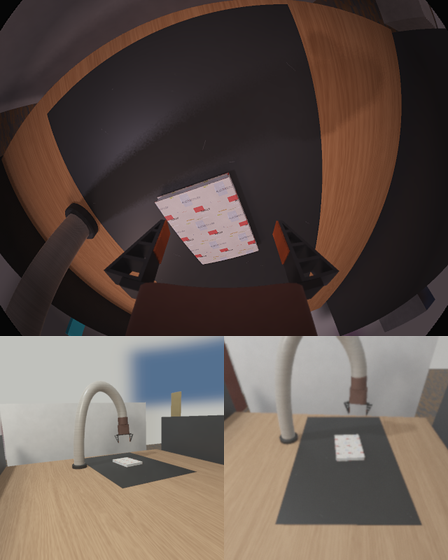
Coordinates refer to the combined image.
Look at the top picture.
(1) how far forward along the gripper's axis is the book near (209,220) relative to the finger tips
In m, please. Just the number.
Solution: 0.105
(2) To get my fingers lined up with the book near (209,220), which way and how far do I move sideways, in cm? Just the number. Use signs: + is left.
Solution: 1.9
